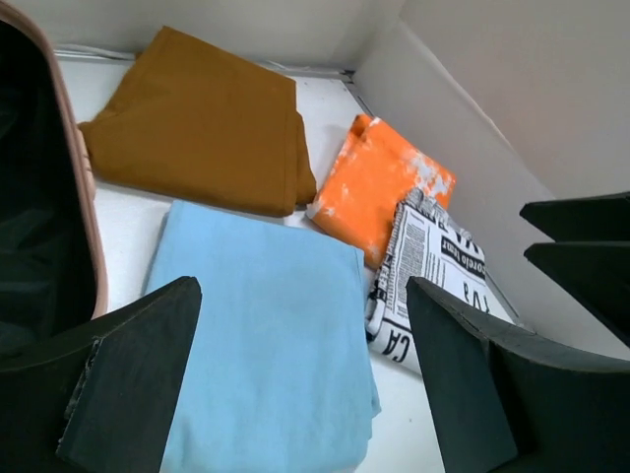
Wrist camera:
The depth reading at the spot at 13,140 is 404 millimetres.
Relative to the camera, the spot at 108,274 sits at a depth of 398 millimetres.
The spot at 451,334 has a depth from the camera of 101 millimetres.
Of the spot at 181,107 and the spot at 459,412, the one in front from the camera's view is the spot at 459,412.
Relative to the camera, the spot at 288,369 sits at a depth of 406 millimetres.
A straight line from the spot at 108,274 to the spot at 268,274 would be 169 millimetres long.
